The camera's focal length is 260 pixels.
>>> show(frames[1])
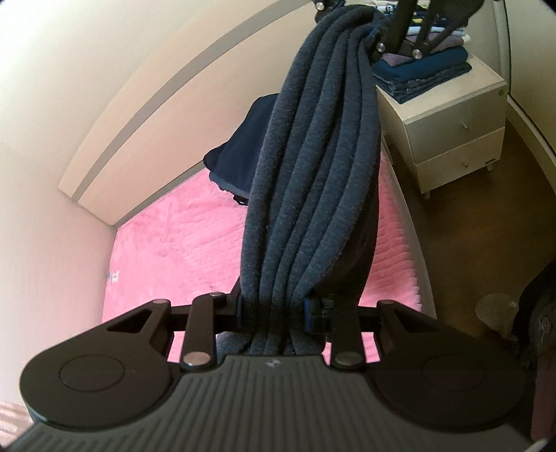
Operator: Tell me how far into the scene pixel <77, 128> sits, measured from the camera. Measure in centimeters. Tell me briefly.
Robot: Somewhere near 79.4 cm.
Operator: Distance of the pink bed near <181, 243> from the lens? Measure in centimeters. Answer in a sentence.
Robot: That's 82.6 cm.
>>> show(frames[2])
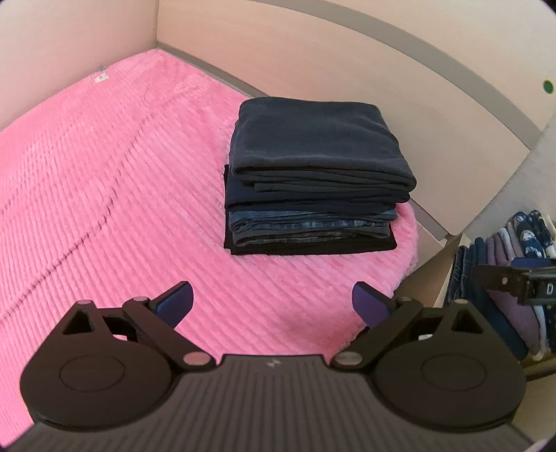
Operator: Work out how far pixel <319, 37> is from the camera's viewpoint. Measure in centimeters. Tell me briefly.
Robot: 50.3 cm from the camera.
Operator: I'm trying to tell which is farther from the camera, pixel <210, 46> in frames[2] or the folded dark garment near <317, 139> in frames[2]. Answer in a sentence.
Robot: Pixel <210, 46> in frames[2], it's more distant.
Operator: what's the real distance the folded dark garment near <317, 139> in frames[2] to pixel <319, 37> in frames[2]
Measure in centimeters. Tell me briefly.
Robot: Just about 32.8 cm.
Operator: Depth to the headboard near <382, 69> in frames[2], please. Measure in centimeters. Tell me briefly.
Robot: About 45.7 cm.
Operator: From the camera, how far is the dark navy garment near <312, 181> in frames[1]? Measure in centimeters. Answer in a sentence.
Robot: It's roughly 10.2 cm from the lens.
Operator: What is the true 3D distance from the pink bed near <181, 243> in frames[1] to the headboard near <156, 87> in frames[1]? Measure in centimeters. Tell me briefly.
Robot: Close to 53.9 cm.
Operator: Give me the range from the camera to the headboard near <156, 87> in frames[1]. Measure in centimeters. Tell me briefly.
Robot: 71.7 cm from the camera.
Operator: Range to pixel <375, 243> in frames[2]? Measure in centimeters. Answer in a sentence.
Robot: It's 50.4 cm away.
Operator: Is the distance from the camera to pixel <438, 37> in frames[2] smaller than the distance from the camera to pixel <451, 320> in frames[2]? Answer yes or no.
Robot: no
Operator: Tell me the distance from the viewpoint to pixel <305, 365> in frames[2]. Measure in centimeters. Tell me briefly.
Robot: Depth: 5.9 cm.
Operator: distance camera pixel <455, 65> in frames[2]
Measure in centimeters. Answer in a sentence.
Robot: It's 33.6 cm away.
